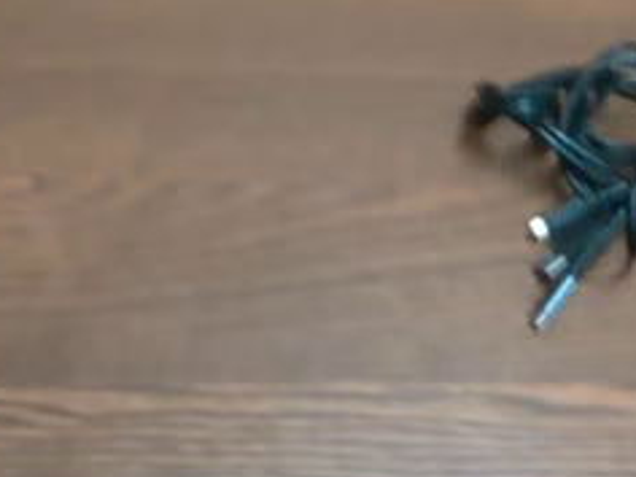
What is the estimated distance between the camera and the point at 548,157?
0.485m

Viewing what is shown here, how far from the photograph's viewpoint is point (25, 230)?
423mm

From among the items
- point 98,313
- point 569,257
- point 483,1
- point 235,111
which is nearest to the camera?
point 98,313

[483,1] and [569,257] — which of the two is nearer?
[569,257]

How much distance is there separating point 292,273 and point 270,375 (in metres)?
0.057

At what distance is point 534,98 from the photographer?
0.461 meters

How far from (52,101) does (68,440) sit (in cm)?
20.6

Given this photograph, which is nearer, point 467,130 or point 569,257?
point 569,257

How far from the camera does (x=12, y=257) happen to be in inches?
16.18

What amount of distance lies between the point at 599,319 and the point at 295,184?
16.5 cm

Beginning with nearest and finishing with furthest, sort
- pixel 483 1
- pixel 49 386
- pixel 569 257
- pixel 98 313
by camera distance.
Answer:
1. pixel 49 386
2. pixel 98 313
3. pixel 569 257
4. pixel 483 1

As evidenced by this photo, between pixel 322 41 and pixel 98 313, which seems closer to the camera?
pixel 98 313

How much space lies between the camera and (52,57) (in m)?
0.507

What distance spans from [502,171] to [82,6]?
10.90 inches

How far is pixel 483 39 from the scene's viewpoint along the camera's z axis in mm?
555

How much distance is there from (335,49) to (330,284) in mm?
182

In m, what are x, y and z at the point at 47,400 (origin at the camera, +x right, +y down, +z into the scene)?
(-0.110, 0.065, 0.366)

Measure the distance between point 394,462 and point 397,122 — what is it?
0.676 ft

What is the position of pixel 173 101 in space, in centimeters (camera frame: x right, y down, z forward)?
(-8.0, -7.7, 49.0)

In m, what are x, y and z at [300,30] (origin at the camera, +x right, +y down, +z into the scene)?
(-0.011, -0.131, 0.545)

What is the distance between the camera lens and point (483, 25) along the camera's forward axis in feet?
1.850

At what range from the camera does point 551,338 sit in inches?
15.94

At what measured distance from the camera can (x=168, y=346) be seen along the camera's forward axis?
0.387 m
